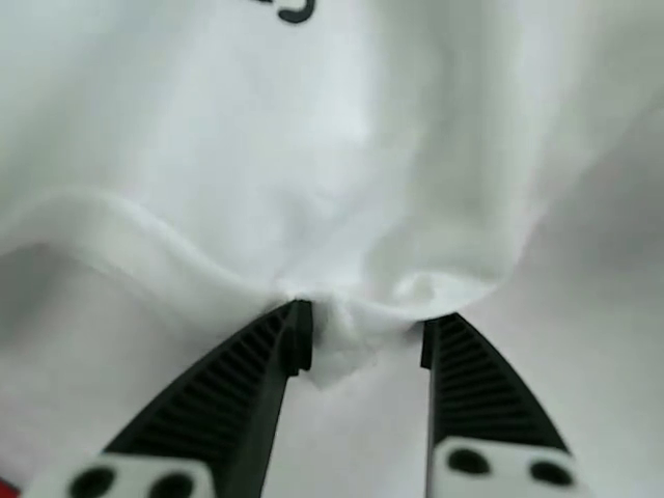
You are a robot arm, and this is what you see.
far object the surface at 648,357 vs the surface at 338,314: the surface at 338,314
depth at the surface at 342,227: 6.0 inches
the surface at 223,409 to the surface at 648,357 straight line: 4.2 inches
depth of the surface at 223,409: 4.2 inches
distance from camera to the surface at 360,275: 6.1 inches
